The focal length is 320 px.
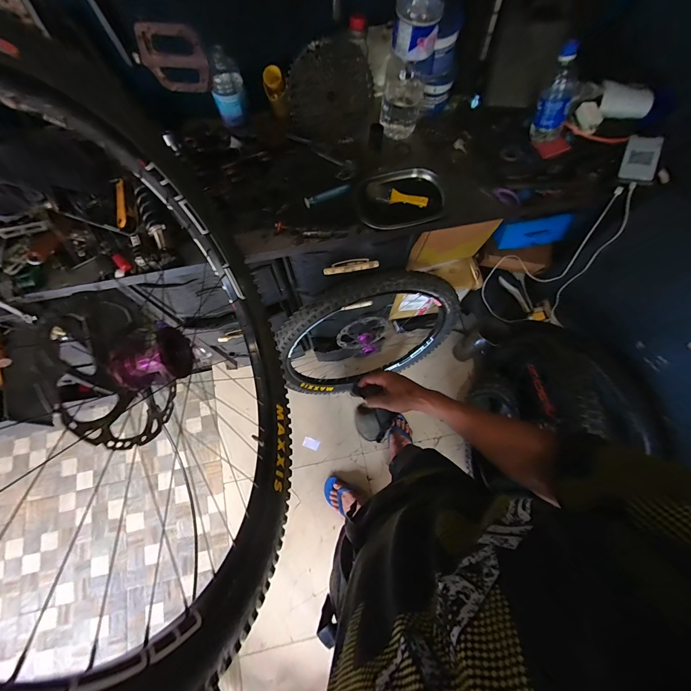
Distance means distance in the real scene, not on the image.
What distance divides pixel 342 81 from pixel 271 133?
0.201 metres

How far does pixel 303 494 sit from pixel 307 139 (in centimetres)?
127.8

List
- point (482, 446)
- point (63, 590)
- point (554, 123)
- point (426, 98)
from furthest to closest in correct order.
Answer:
point (63, 590), point (426, 98), point (554, 123), point (482, 446)

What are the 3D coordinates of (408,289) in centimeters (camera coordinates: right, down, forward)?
(18.3, -16.2, 94.1)

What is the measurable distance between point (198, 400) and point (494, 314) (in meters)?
1.312

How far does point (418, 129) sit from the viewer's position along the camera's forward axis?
840 mm

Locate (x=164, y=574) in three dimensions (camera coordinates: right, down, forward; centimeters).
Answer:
(-70.5, 89.1, 126.6)

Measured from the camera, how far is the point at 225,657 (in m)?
0.333

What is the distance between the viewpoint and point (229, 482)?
54.03 inches

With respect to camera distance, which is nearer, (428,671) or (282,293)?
(428,671)

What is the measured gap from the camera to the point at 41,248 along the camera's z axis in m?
0.664

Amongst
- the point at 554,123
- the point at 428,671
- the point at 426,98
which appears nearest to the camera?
the point at 428,671

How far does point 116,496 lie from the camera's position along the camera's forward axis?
1.386 metres

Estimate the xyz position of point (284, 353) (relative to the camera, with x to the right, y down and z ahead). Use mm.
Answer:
(-191, 25, 1018)

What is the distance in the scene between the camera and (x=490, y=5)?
2.247 ft

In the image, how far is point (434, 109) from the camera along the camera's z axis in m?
0.821

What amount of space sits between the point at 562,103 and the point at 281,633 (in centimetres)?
180.9

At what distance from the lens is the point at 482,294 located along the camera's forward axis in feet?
4.111

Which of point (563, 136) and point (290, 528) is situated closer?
point (563, 136)

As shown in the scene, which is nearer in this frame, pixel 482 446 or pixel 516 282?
pixel 482 446

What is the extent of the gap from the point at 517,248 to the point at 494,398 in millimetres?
571

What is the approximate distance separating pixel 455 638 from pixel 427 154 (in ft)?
3.065

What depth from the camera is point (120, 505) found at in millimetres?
1390
